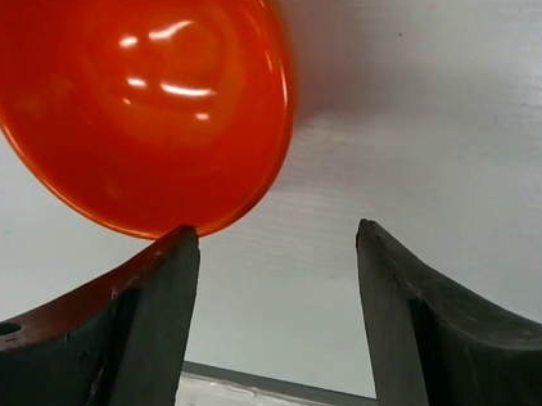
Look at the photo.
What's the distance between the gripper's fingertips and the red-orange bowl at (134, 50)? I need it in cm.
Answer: 9.5 cm
